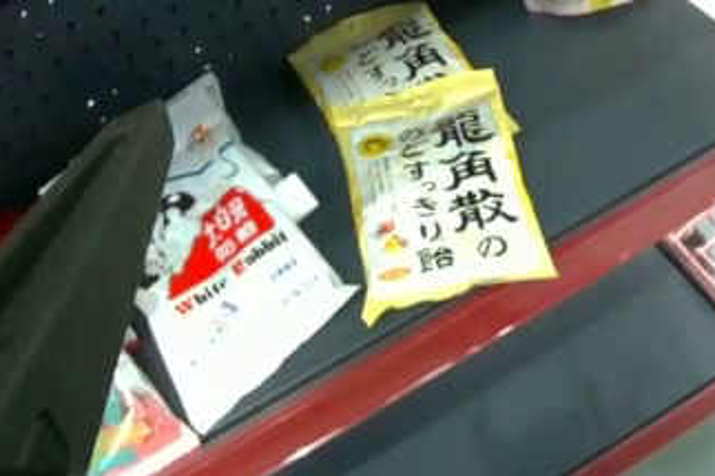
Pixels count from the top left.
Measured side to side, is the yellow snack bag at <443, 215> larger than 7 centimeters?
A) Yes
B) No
A

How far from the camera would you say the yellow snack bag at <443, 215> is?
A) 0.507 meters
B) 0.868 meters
A

